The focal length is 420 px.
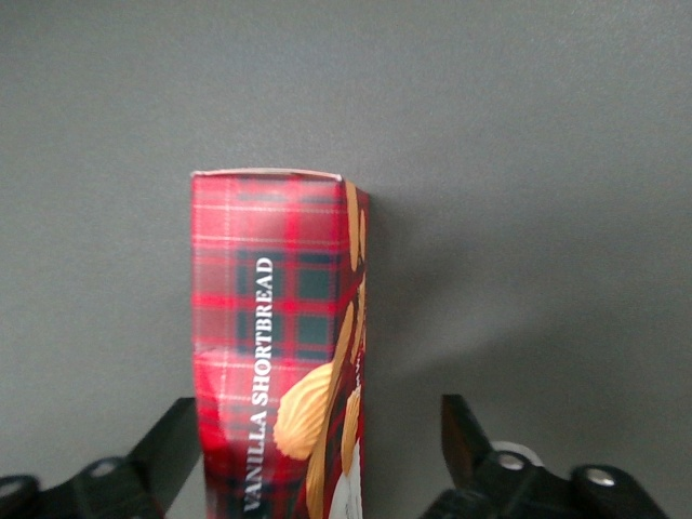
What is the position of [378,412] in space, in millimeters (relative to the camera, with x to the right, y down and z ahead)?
(15, 76, 215)

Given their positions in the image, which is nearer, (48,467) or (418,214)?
(418,214)

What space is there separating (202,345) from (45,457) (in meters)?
0.205

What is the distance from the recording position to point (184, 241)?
217mm

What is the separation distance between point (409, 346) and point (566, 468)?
0.328 ft

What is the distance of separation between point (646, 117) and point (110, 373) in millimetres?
297

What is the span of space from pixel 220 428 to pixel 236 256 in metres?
0.045

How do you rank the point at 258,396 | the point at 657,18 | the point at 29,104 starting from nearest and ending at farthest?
1. the point at 258,396
2. the point at 657,18
3. the point at 29,104

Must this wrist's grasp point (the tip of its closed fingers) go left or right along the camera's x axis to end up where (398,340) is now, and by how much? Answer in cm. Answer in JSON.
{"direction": "right", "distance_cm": 3.7}

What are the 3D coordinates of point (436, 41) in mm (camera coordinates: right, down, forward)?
(41, -105, 197)

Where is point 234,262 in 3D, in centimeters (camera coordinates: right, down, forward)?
(-2.9, -0.1, 10.5)

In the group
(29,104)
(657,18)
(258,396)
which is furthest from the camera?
(29,104)

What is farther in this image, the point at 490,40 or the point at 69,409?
the point at 69,409

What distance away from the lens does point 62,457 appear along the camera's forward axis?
23.5 centimetres

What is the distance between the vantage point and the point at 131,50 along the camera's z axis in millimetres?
210

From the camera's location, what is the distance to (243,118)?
20.8 centimetres

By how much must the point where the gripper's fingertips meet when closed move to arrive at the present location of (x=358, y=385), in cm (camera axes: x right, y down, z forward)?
(1.6, 0.2, 2.7)

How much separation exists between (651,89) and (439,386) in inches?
6.71

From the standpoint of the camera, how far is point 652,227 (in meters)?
0.196

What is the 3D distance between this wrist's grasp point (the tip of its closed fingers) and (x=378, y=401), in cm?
6.1

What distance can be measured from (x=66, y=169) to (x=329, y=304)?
0.633 feet

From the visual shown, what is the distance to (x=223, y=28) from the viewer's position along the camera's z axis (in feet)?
0.672

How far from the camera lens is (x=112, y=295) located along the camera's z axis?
0.732 feet

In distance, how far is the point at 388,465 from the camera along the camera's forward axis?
0.218 m

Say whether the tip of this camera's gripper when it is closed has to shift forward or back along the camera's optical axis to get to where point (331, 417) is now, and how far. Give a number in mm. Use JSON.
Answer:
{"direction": "back", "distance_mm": 41}

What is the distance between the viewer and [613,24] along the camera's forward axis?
18.9cm
